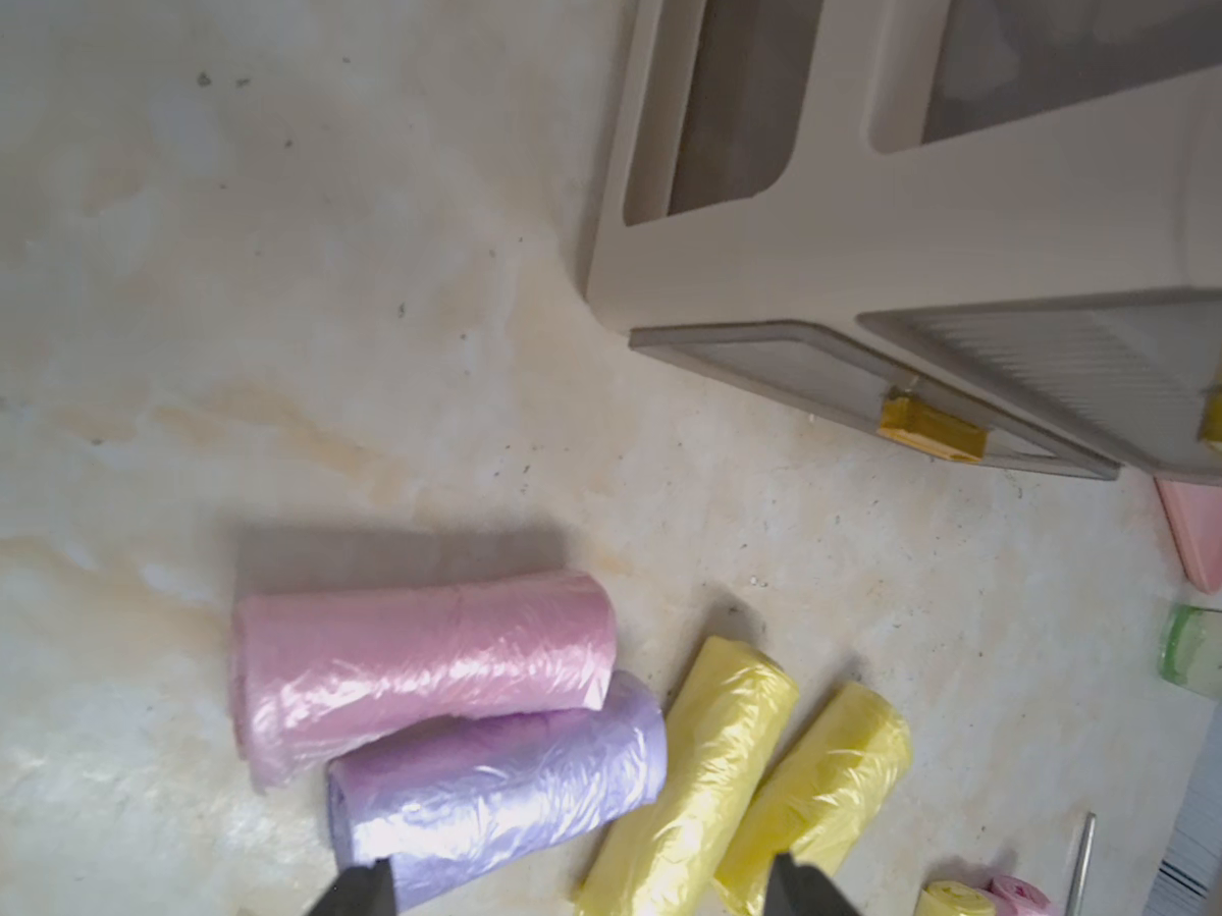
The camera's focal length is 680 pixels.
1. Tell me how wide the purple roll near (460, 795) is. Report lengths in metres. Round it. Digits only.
0.04
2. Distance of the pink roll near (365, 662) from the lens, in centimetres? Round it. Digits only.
16
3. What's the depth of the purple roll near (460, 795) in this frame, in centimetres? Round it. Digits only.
18
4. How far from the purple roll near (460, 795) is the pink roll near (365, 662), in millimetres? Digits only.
45
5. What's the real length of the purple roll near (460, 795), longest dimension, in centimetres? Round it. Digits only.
10
